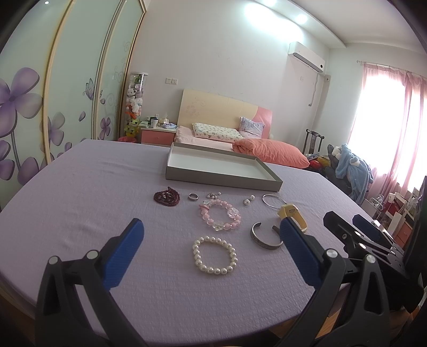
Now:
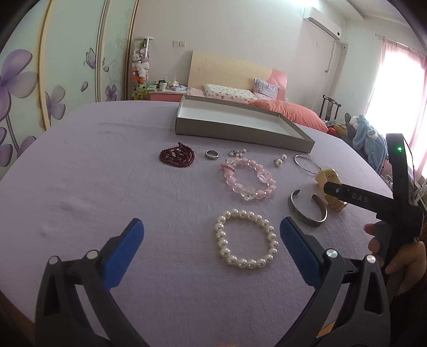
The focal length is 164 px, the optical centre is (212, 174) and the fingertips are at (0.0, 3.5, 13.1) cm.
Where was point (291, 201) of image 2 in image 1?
[252, 231]
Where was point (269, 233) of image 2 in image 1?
[231, 252]
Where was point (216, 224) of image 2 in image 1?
[193, 245]
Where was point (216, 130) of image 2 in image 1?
[198, 177]
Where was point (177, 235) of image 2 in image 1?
[166, 251]
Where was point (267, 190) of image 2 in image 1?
[233, 224]
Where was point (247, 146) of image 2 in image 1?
[223, 189]
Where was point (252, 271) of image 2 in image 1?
[217, 276]
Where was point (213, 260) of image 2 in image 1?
[191, 267]
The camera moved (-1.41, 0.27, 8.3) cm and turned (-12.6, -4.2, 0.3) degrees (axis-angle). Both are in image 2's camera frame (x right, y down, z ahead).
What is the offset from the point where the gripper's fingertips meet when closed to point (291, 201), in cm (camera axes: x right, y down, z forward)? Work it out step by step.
In image 1: (252, 231)
Lens distortion: too large to triangulate
Estimated depth ~ 20.3 cm
Right of the camera ~ 10.7 cm
Down from the camera ~ 3.6 cm
From the fingertips = (right, down, depth) - fingertips = (10.7, 3.6, 20.3) - (0.0, 3.5, 13.1) = (10.7, 0.1, 7.2) cm
Between the fingers? no
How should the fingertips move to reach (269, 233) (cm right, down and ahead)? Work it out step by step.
In image 1: (231, 252)
Lens distortion: too large to triangulate
Estimated depth ~ 16.0 cm
Right of the camera ~ 6.0 cm
Down from the camera ~ 6.3 cm
From the fingertips = (right, down, depth) - fingertips = (6.0, 6.3, 16.0) - (0.0, 3.5, 13.1) = (6.0, 2.8, 2.9) cm
Between the fingers? no
